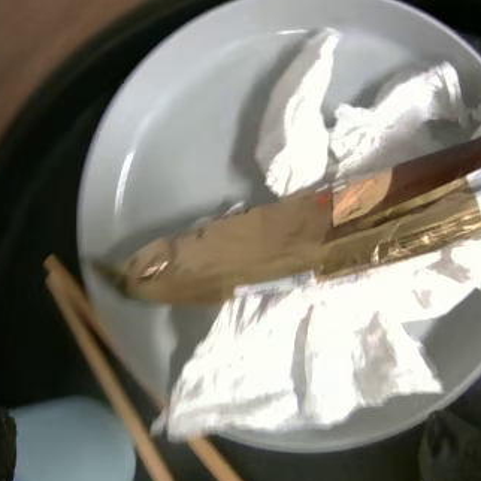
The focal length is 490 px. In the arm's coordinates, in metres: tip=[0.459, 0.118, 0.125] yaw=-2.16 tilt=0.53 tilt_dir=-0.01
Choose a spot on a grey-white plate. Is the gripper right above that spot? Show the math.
Grey-white plate: pixel (171, 165)
Going straight down, the gripper lands at: (295, 345)
Gap right in the image ≈ -0.062 m
Gap up in the image ≈ 0.079 m
Image right, in the arm's axes = (cos(yaw), sin(yaw)) = (cos(-2.16), sin(-2.16)) = (-0.556, -0.831)
Image up, in the arm's axes = (-sin(yaw), cos(yaw)) = (0.831, -0.556)
Move = gap right · image right + gap up · image up = -0.062 · (-0.556, -0.831) + 0.079 · (0.831, -0.556) = (0.100, 0.008) m
New position = tip + move = (0.459, 0.118) + (0.100, 0.008) = (0.559, 0.126) m
Distance to move = √(0.100² + 0.008²) = 0.100 m
Lined up (within 0.02 m)? 0.100 ≥ 0.02, so no
